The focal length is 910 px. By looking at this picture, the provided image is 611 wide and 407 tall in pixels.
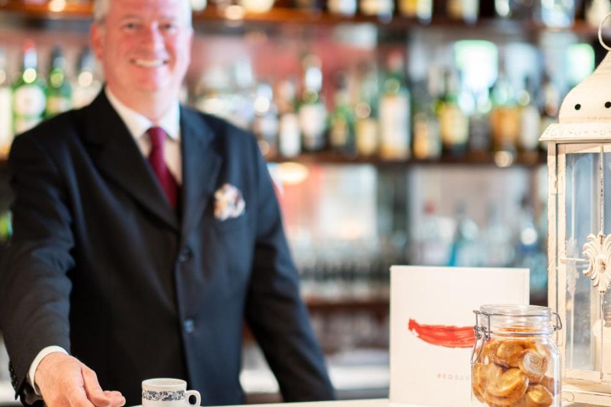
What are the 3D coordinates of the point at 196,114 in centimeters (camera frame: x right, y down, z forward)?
(-26, -21, 215)

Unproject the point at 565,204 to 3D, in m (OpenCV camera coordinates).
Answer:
(0.41, 0.00, 1.43)

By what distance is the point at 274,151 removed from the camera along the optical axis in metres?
3.19

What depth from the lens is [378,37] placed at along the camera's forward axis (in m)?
3.39

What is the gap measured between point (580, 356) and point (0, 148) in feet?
7.12

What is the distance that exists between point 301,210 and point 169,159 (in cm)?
148

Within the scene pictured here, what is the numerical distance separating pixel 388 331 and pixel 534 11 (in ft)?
4.48

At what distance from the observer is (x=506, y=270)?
1.43m

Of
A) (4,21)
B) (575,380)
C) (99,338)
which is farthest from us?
(4,21)

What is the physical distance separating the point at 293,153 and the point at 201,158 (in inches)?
46.5

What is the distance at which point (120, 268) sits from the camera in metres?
1.91

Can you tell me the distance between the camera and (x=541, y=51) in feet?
12.0

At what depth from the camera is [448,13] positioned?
136 inches

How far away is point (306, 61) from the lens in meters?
3.46

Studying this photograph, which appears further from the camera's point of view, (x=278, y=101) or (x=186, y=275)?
(x=278, y=101)

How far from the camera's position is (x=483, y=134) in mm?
3392

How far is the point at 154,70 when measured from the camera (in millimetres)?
2015

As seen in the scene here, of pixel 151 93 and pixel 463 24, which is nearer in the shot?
pixel 151 93

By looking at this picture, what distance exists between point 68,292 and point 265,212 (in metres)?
0.61

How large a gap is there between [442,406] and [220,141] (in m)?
0.92

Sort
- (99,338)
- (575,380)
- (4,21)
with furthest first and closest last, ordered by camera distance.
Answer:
(4,21) > (99,338) > (575,380)

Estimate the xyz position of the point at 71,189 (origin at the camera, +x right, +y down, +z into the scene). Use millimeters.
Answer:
(-490, -29, 1896)

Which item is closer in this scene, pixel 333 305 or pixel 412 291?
pixel 412 291
